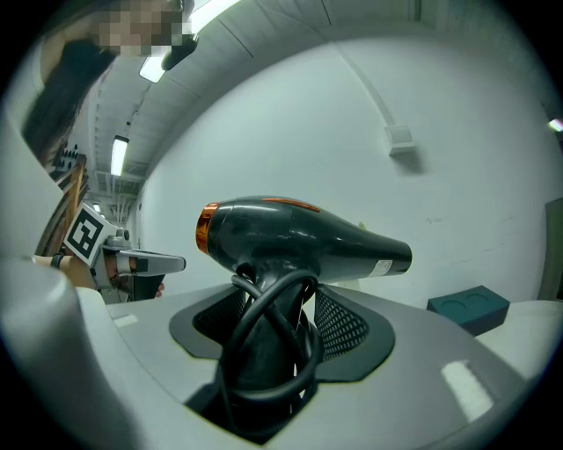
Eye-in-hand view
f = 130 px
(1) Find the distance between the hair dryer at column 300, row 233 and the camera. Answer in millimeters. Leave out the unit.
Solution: 99
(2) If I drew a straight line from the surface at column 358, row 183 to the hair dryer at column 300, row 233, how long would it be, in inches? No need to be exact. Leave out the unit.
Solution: 15
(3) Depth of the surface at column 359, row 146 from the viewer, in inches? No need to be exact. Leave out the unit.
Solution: 15
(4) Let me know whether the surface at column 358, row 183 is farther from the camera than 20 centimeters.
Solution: Yes
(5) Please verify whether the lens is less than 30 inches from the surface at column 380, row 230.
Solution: Yes
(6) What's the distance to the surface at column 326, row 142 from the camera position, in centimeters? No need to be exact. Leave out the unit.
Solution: 42
